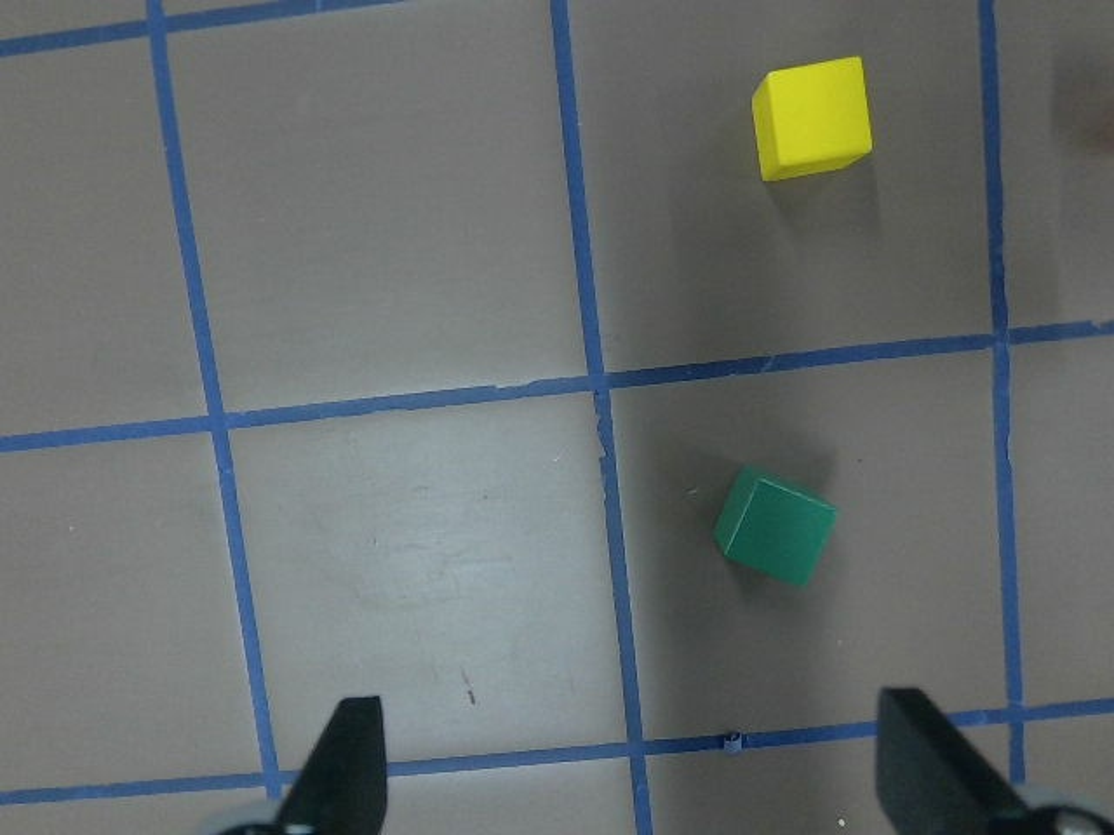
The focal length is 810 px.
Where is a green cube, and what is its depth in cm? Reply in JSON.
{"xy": [775, 526], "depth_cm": 44.9}
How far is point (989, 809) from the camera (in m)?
0.11
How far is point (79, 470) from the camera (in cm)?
51.3
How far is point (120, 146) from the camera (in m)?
0.49
